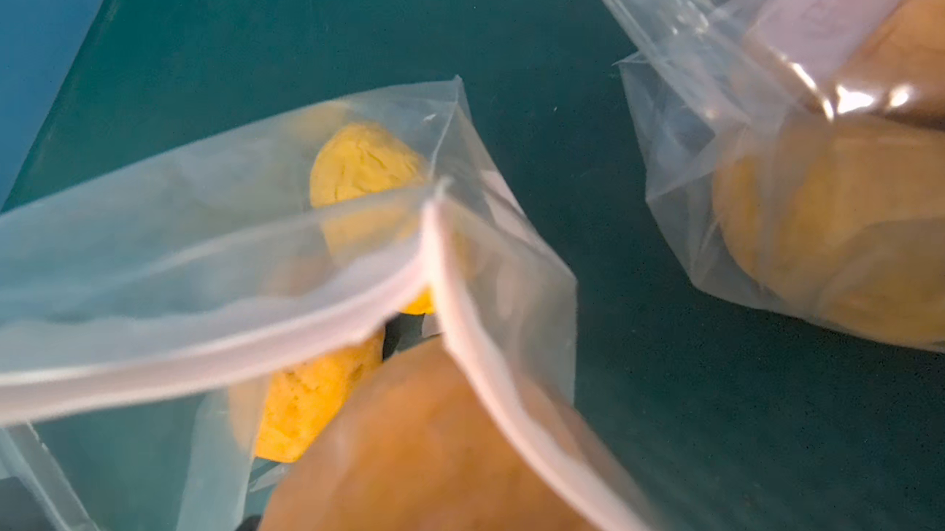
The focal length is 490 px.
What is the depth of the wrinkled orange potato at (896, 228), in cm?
13.8
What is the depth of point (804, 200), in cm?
15.0
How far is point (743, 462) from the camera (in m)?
0.190
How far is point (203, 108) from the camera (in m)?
0.328
